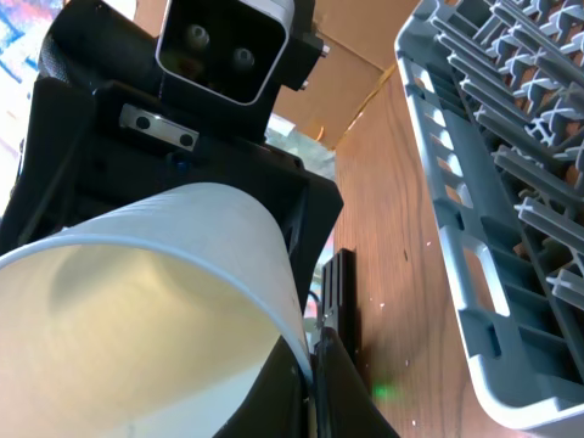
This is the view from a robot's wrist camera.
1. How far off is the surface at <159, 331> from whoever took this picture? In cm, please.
13.3 centimetres
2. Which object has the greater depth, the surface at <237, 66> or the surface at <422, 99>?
the surface at <422, 99>
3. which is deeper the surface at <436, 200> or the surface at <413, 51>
the surface at <413, 51>
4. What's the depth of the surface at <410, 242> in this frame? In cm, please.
47.9 centimetres
